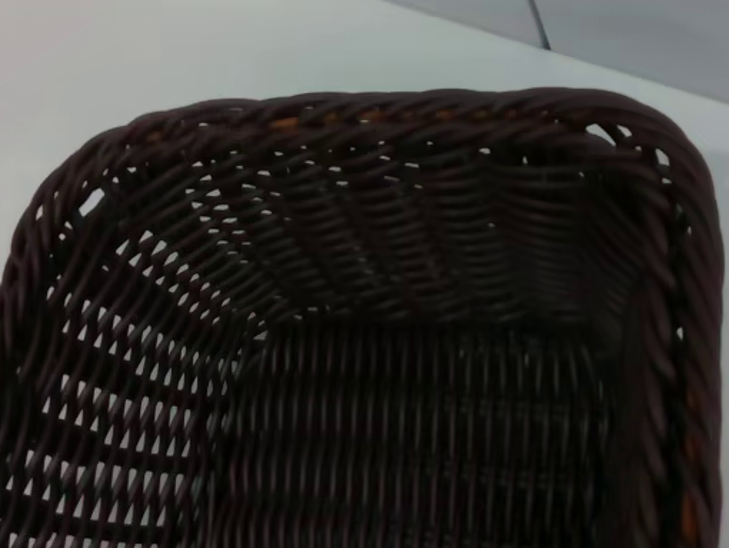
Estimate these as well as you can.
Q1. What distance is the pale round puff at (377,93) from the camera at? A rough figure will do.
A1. I don't see a pale round puff.

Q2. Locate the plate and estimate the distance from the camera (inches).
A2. This image doesn't seem to have a plate in it.

Q3. Tell me the distance between the surface at (32,232) and the surface at (553,66). A rough figure will do.
A3. Roughly 7 inches in a straight line.

Q4. What's the camera depth reading for the surface at (595,532)? A rough figure will do.
A4. That's 10 inches.

Q5. Where in the image can you see the basket?
A5. (363,399)

